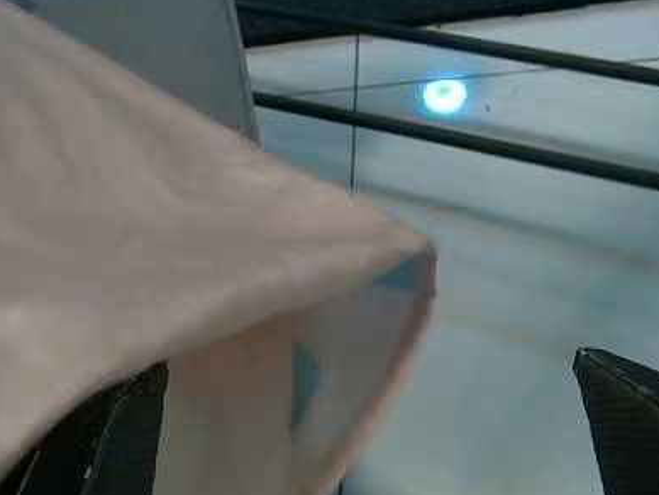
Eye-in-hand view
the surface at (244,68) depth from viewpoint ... 0.423m.
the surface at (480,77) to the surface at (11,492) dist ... 0.836m.
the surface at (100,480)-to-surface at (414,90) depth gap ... 0.773m.
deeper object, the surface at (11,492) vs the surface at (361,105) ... The surface at (361,105).
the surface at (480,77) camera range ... 0.846m.
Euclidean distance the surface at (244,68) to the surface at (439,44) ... 0.493m.
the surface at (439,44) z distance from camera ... 0.858m.
